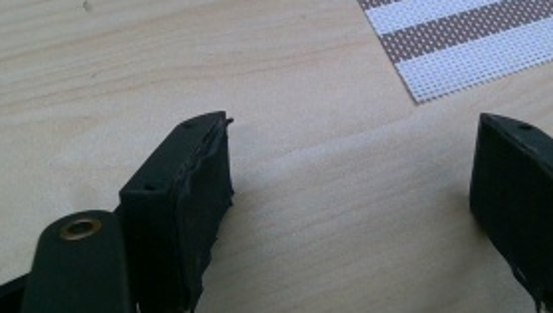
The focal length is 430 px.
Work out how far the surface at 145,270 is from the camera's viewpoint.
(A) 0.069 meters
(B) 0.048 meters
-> (A) 0.069 meters
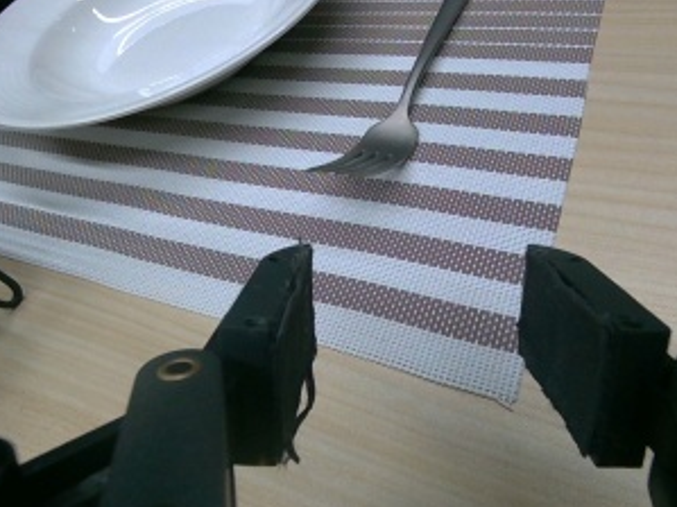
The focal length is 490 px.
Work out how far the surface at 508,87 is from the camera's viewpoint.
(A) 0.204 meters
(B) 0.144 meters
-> (A) 0.204 meters
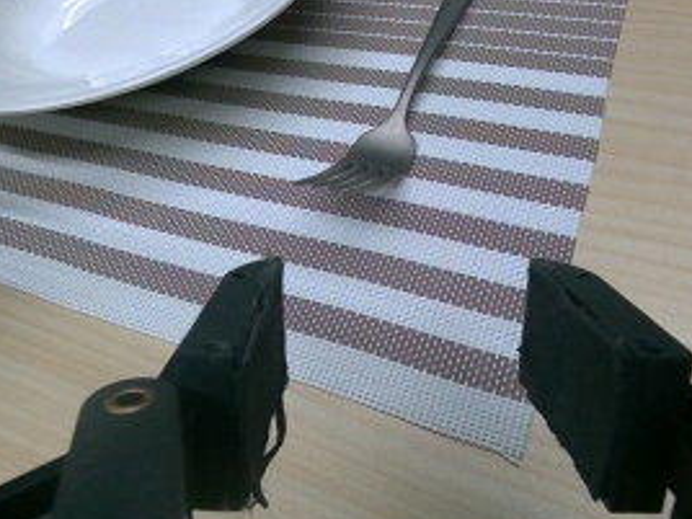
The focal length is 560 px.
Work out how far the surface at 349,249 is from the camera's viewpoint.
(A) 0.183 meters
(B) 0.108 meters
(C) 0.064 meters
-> (A) 0.183 meters
